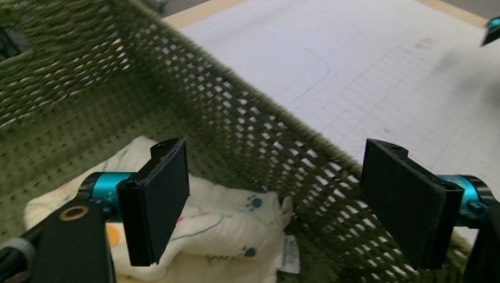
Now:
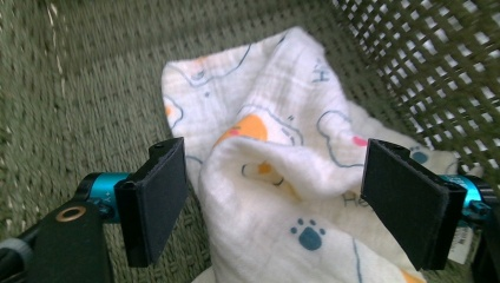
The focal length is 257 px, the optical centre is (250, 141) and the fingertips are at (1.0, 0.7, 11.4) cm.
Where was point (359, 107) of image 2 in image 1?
[204, 180]
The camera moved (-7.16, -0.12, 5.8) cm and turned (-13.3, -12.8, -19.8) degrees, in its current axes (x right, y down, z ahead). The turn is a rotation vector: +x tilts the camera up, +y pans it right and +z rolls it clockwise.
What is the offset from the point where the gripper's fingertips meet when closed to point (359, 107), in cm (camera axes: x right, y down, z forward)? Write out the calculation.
Match in image 1: (204, 180)
Lens distortion: small
Without the rotation = (204, 180) rotated by (13.3, 12.8, 19.8) degrees = (261, 113)
Parallax in x = 261 - 359 = -98 px
Pixels from centre = 261 - 250 = 11 px
Depth = (focal length * move right - pixels from centre * move ahead) / parallax = (257 * (-7.16) - 11 * 5.8) / (-98) = (-1840.12 - 63.8) / (-98) = -1903.92 / (-98) = 19.4 cm
Right of the camera = (x - centre x) * depth / focal length = (359 - 250) * 19.4 / 257 = 8.2 cm
Down from the camera = (y - centre y) * depth / focal length = (107 - 141) * 19.4 / 257 = -2.6 cm
From the fingertips = (right, down, depth) - fingertips = (8.2, -2.6, 19.4) - (1.0, 0.7, 11.4) = (7.2, -3.3, 8.0) cm
Between the fingers? no
